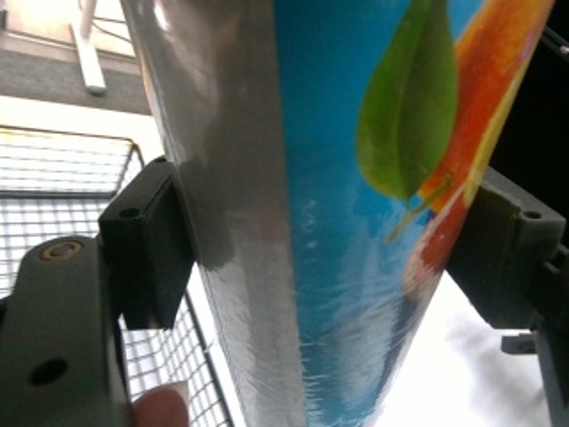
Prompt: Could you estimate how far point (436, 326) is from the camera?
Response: roughly 21.2 inches

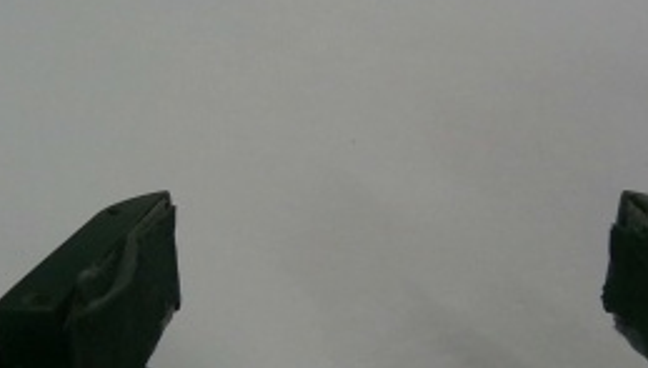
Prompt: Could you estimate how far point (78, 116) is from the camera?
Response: roughly 9.8 inches

